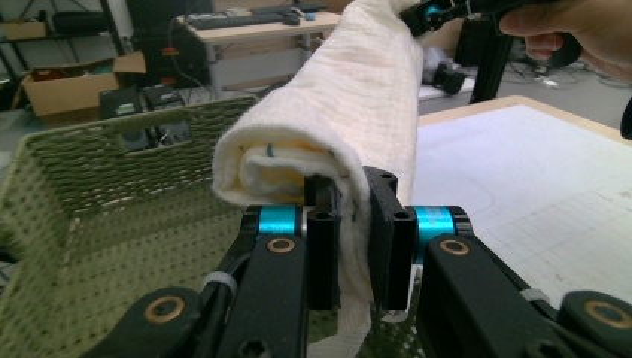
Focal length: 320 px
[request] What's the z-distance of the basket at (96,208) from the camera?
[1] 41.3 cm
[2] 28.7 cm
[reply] [1] 41.3 cm
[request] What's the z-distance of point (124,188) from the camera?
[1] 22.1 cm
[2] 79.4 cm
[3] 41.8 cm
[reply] [3] 41.8 cm
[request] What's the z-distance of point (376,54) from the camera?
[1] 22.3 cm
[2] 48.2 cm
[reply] [1] 22.3 cm
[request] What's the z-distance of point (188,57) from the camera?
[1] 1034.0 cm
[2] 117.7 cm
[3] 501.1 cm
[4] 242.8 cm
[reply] [4] 242.8 cm
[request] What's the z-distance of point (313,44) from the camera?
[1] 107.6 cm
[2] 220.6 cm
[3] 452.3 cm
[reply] [2] 220.6 cm
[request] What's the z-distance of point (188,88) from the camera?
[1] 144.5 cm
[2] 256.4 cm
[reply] [2] 256.4 cm
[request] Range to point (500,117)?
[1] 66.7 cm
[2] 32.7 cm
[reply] [1] 66.7 cm
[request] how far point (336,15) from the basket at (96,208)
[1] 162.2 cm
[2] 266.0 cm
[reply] [1] 162.2 cm
